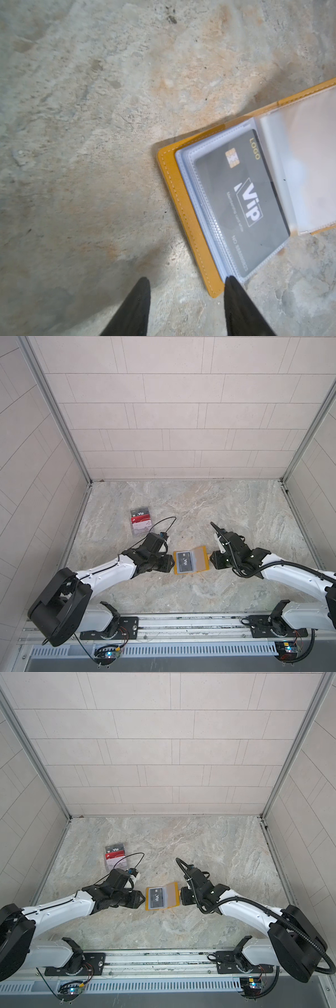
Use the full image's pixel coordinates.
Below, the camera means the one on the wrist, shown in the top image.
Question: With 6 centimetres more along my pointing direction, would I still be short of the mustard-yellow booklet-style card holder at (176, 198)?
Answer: No

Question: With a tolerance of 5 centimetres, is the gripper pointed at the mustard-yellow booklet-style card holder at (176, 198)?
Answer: Yes

